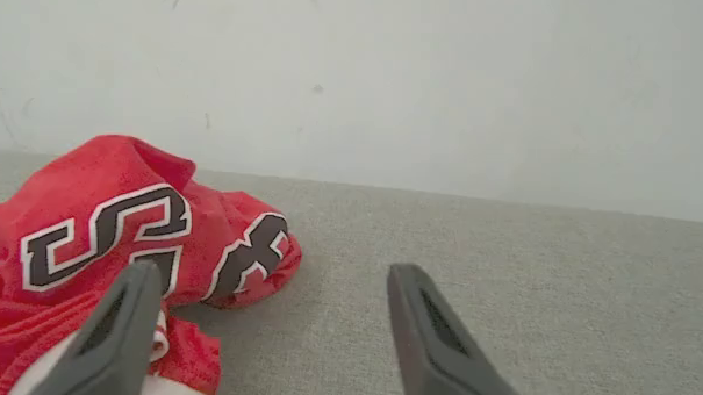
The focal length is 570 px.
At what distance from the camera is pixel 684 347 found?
12.64 inches

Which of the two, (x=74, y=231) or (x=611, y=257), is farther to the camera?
(x=611, y=257)

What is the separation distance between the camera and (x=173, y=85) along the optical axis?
636mm

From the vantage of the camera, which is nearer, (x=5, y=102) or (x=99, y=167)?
(x=99, y=167)

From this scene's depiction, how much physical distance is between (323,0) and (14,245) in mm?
457

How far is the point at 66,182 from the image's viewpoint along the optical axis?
21.3 cm

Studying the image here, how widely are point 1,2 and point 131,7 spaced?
0.16m

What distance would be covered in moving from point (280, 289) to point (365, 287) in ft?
0.17

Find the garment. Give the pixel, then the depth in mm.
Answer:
(48,278), 193 mm

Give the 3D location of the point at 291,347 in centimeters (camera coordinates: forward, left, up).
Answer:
(28.0, 3.0, -7.6)

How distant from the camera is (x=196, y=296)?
0.780ft

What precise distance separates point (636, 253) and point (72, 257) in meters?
0.37

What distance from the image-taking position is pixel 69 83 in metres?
0.65

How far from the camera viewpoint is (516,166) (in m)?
0.64

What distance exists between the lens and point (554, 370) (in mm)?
290

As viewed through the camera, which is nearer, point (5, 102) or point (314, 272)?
point (314, 272)

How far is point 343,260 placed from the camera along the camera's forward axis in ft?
1.19

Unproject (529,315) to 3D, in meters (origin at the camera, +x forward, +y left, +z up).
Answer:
(0.331, -0.100, -0.067)
